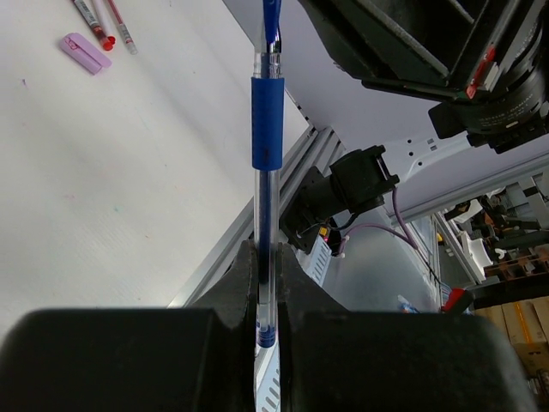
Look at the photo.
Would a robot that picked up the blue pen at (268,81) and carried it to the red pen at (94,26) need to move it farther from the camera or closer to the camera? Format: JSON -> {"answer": "farther"}
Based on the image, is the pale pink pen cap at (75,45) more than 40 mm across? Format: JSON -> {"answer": false}
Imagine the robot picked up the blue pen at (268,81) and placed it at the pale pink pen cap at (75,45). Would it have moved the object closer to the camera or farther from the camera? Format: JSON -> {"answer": "farther"}
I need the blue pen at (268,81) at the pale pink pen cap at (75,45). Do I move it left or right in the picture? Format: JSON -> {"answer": "left"}
